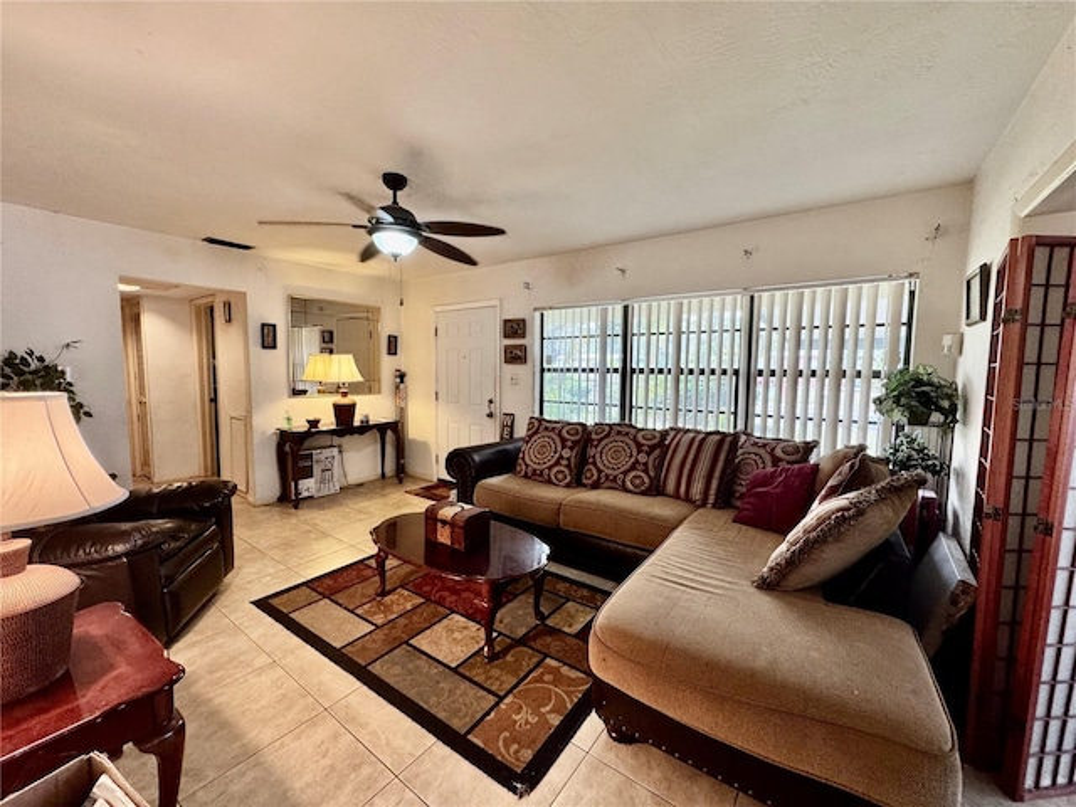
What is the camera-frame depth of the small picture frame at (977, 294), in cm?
215.6
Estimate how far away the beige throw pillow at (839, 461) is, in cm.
235.0
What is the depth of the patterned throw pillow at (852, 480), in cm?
202.3
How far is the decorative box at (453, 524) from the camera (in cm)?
239.1
